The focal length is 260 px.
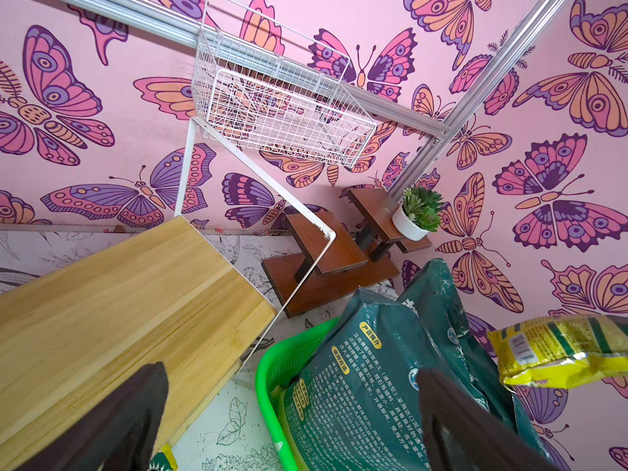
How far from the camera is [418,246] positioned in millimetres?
759

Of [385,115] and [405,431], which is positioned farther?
[385,115]

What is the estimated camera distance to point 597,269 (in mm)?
568

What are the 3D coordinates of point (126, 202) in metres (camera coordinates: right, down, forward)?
(-0.393, -0.065, 0.519)

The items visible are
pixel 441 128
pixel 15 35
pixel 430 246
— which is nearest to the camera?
pixel 15 35

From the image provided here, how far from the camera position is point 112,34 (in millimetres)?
338

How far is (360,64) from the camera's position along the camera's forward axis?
0.540 meters

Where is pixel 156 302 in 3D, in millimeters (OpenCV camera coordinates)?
(-178, 71, 283)

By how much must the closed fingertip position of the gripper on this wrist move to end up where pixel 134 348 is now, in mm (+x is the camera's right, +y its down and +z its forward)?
(-169, 56, 151)

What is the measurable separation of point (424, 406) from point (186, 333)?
259 millimetres

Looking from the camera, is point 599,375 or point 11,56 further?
point 11,56

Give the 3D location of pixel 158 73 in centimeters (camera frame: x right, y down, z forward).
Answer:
(-24.7, -24.0, 39.3)

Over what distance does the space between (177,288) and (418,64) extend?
638 millimetres

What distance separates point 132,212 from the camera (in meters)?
0.543

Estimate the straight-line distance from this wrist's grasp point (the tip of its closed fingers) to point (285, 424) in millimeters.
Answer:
367

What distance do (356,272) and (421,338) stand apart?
1.758ft

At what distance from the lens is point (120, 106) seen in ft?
1.311

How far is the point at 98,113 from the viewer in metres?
0.394

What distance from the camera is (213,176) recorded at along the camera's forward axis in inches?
22.25

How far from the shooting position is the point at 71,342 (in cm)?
22.5

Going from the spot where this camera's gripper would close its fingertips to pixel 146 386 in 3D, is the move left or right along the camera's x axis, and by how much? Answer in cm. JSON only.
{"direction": "left", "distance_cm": 4.4}

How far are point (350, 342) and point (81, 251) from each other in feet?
1.714

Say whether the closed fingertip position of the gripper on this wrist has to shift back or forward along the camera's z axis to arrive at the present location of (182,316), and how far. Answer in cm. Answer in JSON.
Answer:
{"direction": "forward", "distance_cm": 19.2}

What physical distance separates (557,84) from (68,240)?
104.5 cm

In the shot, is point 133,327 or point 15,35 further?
point 15,35

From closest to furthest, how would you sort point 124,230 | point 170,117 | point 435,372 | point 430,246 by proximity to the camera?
point 435,372, point 170,117, point 124,230, point 430,246

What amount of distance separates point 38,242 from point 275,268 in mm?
467
